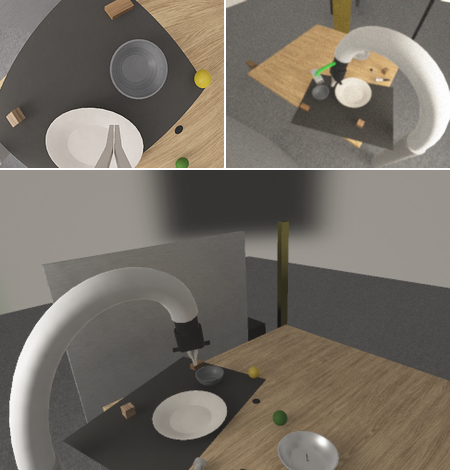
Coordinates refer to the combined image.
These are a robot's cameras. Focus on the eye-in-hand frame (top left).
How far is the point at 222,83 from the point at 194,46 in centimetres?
14.3

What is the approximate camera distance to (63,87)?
221 millimetres

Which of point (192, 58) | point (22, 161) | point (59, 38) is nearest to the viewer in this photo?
point (59, 38)

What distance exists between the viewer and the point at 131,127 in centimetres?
21.9

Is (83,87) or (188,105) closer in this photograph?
(83,87)

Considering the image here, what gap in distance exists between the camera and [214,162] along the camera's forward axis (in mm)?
304

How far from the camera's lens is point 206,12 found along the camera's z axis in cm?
20.7

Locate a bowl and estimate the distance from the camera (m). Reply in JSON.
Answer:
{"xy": [139, 69], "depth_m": 0.219}

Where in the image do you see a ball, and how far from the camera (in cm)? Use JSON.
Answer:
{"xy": [202, 78], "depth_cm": 19.9}

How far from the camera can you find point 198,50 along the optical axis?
223 millimetres

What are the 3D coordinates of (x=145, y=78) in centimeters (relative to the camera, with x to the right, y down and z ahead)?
(6.1, -1.0, 22.1)

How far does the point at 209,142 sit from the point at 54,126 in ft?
1.416

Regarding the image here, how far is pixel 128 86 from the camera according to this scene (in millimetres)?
215

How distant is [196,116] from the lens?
9.88 inches

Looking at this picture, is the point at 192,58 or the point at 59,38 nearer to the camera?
the point at 59,38

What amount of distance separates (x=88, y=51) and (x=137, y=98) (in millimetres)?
116

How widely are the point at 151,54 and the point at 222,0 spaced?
32.2 cm

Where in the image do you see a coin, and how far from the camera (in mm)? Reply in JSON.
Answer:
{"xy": [178, 129], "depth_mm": 251}

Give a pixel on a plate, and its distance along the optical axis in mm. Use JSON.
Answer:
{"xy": [88, 140], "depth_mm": 238}

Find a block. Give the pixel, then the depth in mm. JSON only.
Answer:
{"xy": [118, 7], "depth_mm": 185}

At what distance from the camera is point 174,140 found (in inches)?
10.17

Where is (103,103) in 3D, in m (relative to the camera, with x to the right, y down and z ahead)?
(-0.016, 0.037, 0.230)
